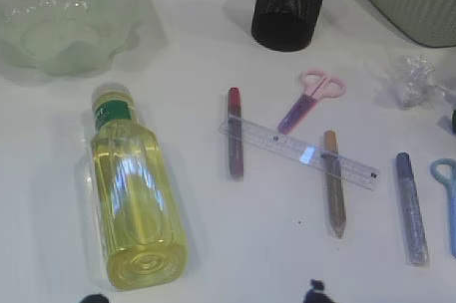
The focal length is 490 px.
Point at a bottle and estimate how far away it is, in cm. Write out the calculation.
Location: (143, 233)
Edge pixels: (97, 189), (168, 179)
Apparent size = sqrt((168 - 97)**2 + (189 - 179)**2) = 72 px
True size ~ 5.7 cm
Depth = focal length * true size / apparent size = 490 * 5.7 / 72 = 38.8 cm
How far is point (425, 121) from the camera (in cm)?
54.9
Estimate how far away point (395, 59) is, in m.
0.624
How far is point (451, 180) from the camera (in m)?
0.490
